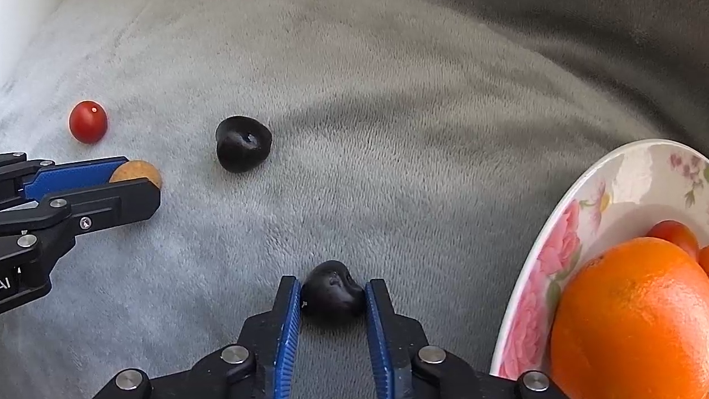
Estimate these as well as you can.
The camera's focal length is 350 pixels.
Rotate the picture 90 degrees anticlockwise: which edge, bottom or top, is the floral plate at pixel x=616, y=202 now closer to? top
If the camera pans steadily, which direction, right or left, keeps the dark cherry at pixel x=242, y=140 in view the longest? left
If the wrist turned the camera away from the dark cherry at pixel x=242, y=140, would it be turning left or right? right
